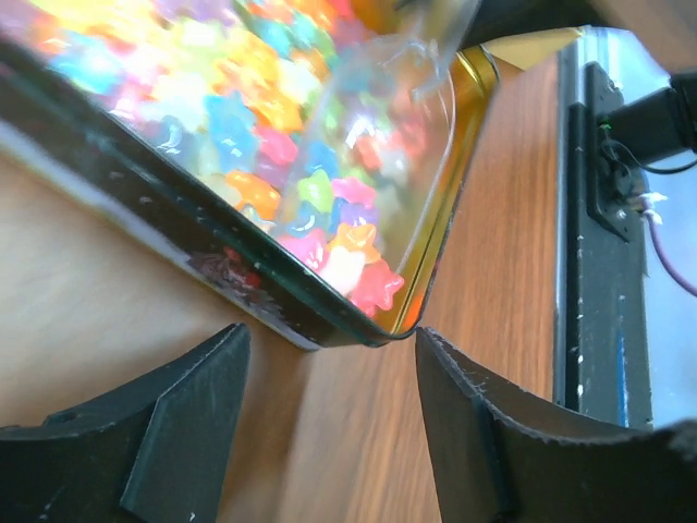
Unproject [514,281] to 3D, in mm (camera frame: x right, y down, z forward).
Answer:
(108, 11, 289)

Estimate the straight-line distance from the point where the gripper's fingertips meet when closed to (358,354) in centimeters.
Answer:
5.2

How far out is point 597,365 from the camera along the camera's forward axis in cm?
32.9

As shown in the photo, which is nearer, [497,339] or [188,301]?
[188,301]

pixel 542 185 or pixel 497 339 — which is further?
pixel 542 185

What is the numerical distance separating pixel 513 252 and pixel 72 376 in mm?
262

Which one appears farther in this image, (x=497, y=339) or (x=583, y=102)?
(x=583, y=102)

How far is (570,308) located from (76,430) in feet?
1.138

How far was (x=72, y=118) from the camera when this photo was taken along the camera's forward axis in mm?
104

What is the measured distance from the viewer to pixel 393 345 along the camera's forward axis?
21.0 cm

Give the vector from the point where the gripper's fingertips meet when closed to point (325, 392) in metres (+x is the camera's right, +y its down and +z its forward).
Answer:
(-0.005, 0.030, 0.033)

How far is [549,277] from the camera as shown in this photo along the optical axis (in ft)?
1.047

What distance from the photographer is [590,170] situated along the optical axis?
39.5 cm

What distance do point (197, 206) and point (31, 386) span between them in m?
0.073

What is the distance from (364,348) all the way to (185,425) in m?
0.115

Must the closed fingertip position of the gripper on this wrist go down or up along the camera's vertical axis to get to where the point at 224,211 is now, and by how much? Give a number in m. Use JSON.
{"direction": "up", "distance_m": 0.039}

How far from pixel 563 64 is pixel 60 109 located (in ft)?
1.538

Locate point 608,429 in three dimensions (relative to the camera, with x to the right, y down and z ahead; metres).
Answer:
(0.040, 0.026, 0.067)

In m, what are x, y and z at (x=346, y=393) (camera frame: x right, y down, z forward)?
(-0.004, 0.057, 0.188)

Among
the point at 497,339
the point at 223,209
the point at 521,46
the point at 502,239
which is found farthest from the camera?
the point at 521,46

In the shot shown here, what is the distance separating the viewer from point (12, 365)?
121 millimetres

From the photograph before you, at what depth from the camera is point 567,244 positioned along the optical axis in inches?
14.26

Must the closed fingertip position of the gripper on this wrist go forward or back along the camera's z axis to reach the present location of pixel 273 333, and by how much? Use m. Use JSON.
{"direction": "forward", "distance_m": 0.024}

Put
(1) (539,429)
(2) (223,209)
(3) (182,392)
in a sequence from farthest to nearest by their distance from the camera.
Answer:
(2) (223,209) > (3) (182,392) > (1) (539,429)

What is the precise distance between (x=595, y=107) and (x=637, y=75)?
9.20 inches

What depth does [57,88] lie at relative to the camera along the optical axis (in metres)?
0.098

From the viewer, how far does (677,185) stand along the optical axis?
0.569 m
